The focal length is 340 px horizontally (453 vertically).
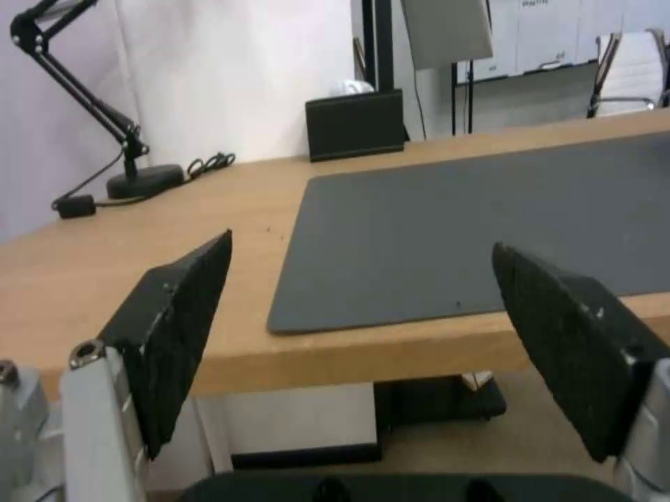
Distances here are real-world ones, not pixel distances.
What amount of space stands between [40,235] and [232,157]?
16.57 inches

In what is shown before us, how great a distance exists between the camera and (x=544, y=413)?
1220mm

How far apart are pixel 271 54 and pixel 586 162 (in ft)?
2.12

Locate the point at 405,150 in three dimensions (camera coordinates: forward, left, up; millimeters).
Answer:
(707, -148, 158)

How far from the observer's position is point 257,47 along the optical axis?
2.586ft

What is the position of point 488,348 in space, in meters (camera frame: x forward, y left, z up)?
(0.209, -0.096, -0.045)

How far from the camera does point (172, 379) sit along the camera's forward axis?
0.09 m

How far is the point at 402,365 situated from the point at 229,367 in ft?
0.37

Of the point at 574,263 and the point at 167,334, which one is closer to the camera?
the point at 167,334

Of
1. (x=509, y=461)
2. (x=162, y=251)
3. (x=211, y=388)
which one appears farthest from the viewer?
(x=509, y=461)

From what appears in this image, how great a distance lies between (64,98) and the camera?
2.602 ft

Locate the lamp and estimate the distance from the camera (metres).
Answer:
(84, 104), 0.644 metres

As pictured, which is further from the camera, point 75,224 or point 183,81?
point 183,81

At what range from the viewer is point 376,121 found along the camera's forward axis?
2.287ft

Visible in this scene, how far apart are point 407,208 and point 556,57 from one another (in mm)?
3039

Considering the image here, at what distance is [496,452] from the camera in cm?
111.4

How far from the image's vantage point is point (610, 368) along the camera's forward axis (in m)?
0.07

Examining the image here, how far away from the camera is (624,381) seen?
7.0 centimetres
